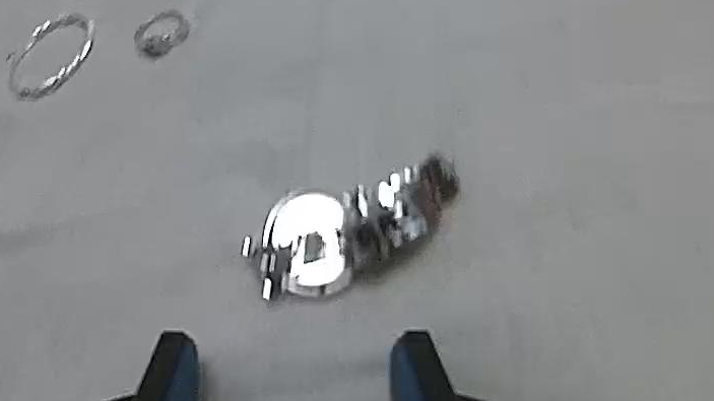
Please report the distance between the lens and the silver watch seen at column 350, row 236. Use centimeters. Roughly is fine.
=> 14 centimeters.
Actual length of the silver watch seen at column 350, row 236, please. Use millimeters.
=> 46 millimeters.
